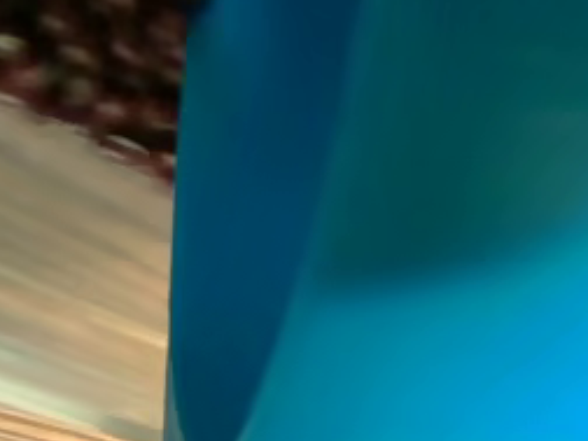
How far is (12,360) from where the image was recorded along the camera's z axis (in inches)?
7.04

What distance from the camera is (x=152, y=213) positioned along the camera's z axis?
0.17 metres

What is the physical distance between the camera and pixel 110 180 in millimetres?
156

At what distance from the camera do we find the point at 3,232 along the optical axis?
0.15 m

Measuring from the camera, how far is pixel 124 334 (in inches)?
7.37

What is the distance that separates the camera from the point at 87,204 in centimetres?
15.7

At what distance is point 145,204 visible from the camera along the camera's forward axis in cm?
16.3

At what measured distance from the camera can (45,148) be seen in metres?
0.14

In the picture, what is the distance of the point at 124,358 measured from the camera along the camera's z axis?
0.634 feet
